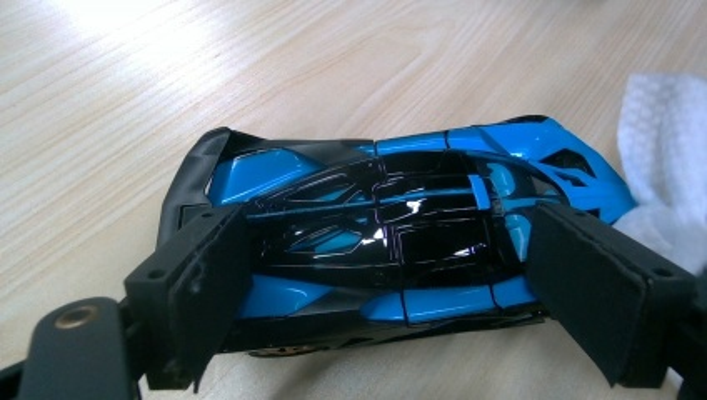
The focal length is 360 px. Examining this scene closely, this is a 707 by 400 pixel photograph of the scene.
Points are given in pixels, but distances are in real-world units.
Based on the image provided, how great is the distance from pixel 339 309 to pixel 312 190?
0.117 feet

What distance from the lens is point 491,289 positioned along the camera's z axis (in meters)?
0.101

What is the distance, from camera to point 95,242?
0.135 metres

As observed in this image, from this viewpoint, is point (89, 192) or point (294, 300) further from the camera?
point (89, 192)

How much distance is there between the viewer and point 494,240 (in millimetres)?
102

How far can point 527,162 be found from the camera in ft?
0.397

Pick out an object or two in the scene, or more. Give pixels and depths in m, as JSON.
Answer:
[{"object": "blue toy car", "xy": [391, 242], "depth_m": 0.099}]

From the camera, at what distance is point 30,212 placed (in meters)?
0.142

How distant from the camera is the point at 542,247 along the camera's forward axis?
8.4 centimetres

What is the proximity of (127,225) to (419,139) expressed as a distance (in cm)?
11.4

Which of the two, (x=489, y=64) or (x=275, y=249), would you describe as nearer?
(x=275, y=249)

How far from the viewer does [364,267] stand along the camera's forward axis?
0.323 ft

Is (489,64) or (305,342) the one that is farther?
(489,64)

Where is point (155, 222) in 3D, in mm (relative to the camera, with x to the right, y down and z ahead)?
(-76, 9, 139)

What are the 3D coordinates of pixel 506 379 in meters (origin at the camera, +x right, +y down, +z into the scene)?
(0.047, 0.055, 0.110)

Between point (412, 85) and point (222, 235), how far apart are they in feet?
0.418

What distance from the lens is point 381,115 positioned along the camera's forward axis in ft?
0.536

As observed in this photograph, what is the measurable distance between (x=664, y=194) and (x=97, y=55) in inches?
9.84
